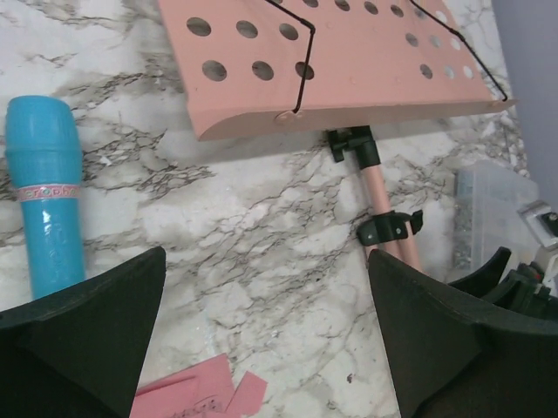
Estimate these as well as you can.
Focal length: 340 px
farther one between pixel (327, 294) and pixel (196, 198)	pixel (327, 294)
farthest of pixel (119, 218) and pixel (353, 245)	pixel (353, 245)
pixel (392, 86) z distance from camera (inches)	13.9
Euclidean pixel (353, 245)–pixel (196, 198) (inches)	7.2
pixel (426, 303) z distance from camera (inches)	3.5
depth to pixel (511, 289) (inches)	10.8
